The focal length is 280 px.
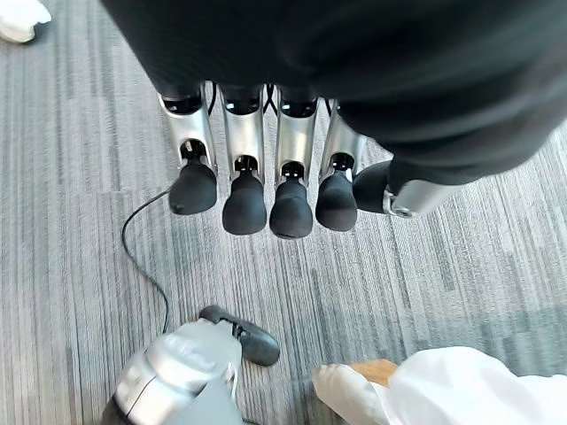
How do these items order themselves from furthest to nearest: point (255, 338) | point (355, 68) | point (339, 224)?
point (255, 338) > point (339, 224) > point (355, 68)

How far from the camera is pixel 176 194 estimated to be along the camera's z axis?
127 mm

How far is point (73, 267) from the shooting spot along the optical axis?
1.894 feet

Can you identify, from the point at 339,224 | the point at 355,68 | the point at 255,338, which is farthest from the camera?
the point at 255,338

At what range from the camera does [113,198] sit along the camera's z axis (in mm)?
606

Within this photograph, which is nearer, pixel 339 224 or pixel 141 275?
pixel 339 224

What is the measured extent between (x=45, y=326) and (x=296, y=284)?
20.13 inches

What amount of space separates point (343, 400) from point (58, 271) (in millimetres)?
601

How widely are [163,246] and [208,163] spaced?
1.694 feet

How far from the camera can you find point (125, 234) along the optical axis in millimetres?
591

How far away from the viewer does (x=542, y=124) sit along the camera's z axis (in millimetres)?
70

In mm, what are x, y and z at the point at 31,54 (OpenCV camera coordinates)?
(-612, -414, 650)

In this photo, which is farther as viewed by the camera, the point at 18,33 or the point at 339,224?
the point at 18,33

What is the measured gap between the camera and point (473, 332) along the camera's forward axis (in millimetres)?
638

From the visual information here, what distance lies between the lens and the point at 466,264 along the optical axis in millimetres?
657

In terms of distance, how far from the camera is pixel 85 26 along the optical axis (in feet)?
2.197

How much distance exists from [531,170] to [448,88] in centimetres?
88.8

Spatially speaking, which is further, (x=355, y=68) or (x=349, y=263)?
(x=349, y=263)

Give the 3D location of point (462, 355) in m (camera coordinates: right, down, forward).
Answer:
(0.223, 0.164, 0.360)

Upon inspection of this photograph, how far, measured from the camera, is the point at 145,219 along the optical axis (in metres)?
0.596

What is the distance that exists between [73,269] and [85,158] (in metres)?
0.242

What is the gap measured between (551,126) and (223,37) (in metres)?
0.087

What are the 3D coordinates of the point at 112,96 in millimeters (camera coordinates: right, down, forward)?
(-409, -304, 642)
